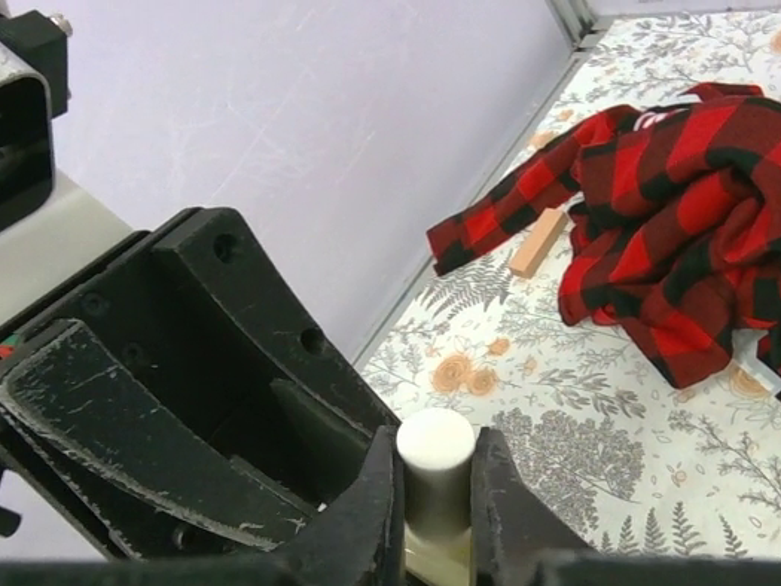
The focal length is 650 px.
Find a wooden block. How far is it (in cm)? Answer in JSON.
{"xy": [554, 222], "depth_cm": 64.2}
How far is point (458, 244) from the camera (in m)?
0.71
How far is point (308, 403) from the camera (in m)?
0.17
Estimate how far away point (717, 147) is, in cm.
38.4
